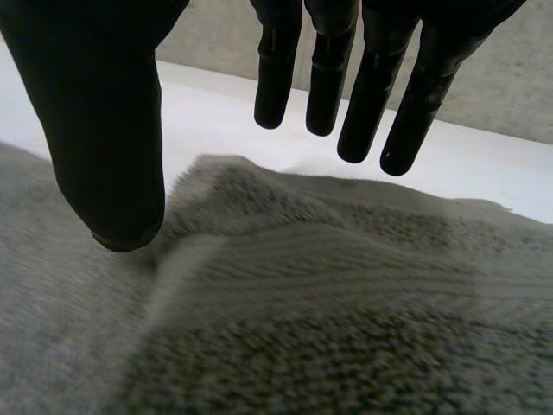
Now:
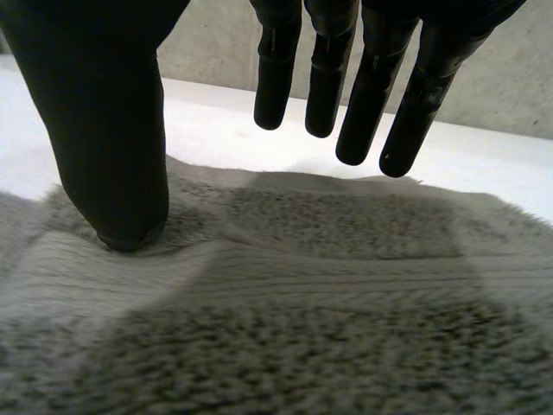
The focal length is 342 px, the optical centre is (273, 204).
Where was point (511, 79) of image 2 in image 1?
out of view
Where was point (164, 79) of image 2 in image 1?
[211, 72]
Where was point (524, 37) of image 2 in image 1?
out of view
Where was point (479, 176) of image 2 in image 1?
[534, 192]
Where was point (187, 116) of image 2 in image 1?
[241, 113]
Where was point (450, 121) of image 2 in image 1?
[498, 131]
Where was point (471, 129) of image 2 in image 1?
[520, 140]
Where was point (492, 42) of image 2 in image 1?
out of view
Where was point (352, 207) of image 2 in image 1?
[416, 217]
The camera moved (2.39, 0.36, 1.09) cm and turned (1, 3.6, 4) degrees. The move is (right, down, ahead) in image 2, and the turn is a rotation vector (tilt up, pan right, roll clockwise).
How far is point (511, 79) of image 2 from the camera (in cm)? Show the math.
In image 1: out of view, so can't triangulate
Depth by eye: about 41.6 cm
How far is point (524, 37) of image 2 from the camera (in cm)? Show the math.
In image 1: out of view, so can't triangulate
Depth by eye: about 39.6 cm
